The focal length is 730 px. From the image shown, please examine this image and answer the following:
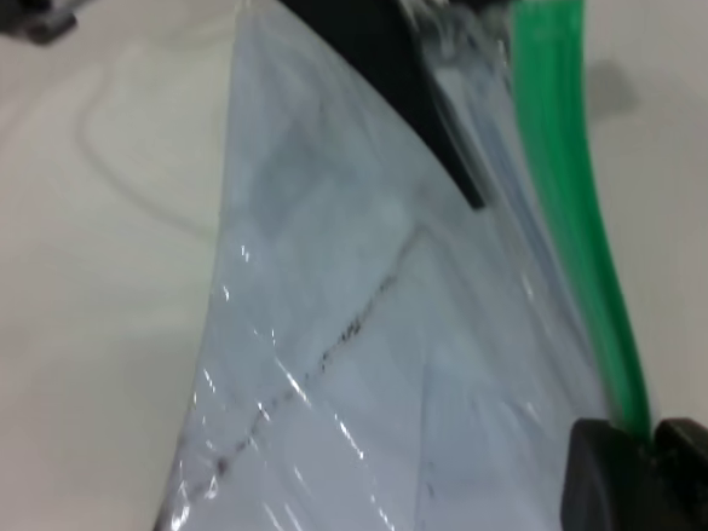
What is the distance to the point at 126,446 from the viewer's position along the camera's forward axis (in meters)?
0.306

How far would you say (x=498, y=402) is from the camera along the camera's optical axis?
0.900ft

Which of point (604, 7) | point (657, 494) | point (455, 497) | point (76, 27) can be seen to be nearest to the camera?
point (657, 494)

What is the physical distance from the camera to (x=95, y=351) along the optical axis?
32.2 cm

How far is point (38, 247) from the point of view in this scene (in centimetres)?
34.2

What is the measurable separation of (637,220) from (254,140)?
16.5 cm

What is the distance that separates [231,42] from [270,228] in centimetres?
9.6

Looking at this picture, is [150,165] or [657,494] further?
[150,165]

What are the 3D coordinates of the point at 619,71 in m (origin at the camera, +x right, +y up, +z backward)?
(0.108, 0.079, -0.307)

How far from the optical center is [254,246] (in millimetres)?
320

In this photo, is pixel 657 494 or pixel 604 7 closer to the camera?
pixel 657 494

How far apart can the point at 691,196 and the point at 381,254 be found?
121 mm

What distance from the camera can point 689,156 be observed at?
292 mm

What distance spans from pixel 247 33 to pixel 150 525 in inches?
8.78

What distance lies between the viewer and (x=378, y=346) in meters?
0.293

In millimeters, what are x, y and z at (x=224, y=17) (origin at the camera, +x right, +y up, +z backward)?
(-62, 118, -354)

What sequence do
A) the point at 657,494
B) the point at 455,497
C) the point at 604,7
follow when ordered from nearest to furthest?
the point at 657,494
the point at 455,497
the point at 604,7

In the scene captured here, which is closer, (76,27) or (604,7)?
(604,7)

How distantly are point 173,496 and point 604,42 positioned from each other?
257 mm

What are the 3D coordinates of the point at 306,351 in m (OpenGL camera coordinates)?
(-0.019, -0.035, -0.300)

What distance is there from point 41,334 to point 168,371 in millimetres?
65

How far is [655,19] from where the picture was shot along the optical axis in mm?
310

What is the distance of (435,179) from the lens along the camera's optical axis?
0.306 meters
